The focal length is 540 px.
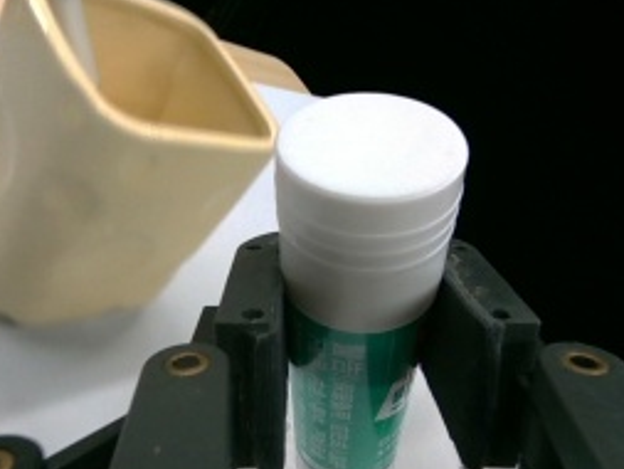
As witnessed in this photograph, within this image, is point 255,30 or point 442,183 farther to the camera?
point 255,30

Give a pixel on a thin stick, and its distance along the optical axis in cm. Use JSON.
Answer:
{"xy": [62, 6], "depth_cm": 17.6}

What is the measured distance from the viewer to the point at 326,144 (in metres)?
0.078

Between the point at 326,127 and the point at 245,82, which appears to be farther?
the point at 245,82

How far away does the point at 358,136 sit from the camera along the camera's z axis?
0.261 ft

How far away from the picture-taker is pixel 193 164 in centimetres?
17.3

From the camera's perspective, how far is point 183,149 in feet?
0.540

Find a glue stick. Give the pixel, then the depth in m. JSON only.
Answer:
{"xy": [366, 250], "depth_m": 0.076}

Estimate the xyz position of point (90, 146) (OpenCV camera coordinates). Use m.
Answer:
(-0.063, -0.025, 0.153)

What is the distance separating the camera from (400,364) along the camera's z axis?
0.094 m

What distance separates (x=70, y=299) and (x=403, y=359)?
155 mm

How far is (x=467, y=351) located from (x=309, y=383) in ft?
0.101

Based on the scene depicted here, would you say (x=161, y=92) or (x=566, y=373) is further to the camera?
(x=161, y=92)

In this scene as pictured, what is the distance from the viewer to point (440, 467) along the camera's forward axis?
1.052ft

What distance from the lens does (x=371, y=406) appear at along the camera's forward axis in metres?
0.098

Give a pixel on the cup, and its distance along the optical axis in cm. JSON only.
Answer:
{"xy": [94, 176], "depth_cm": 15.9}

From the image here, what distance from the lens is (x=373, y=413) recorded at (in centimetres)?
10.0

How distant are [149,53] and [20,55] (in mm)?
70

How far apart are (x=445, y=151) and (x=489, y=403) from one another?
0.121 feet

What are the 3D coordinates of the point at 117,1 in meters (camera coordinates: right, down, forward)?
(-0.074, -0.088, 0.202)
